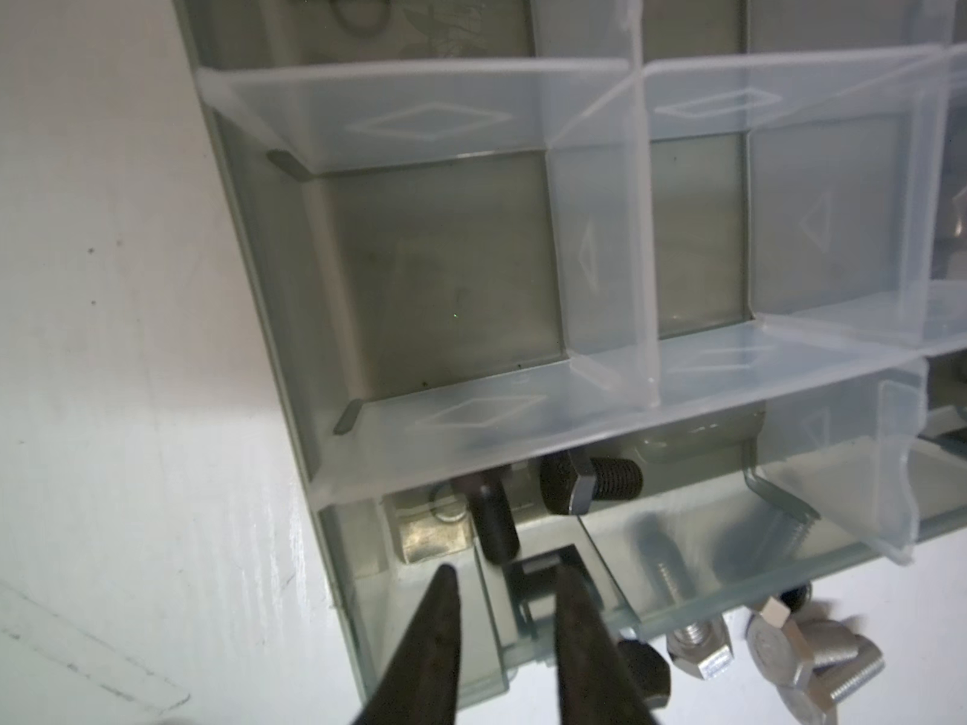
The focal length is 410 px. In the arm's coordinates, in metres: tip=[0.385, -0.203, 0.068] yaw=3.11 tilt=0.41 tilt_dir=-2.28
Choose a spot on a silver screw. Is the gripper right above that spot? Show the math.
Silver screw: at (811, 703)
Going straight down, the gripper lands at: (482, 514)
Gap right in the image ≈ 0.144 m
Gap up in the image ≈ -0.102 m
Image right, in the arm's axes = (cos(yaw), sin(yaw)) = (cos(3.11), sin(3.11)) = (-1.000, 0.032)
Image up, in the arm's axes = (-sin(yaw), cos(yaw)) = (-0.032, -1.000)
Move = gap right × image right + gap up × image up = 0.144 × (-1.000, 0.032) + (-0.102) × (-0.032, -1.000) = (-0.141, 0.107) m
New position = tip + move = (0.385, -0.203) + (-0.141, 0.107) = (0.244, -0.096) m
Distance to move = √((-0.141)² + 0.107²) = 0.177 m
Lined up (within 0.02 m)? 0.177 ≥ 0.02, so no
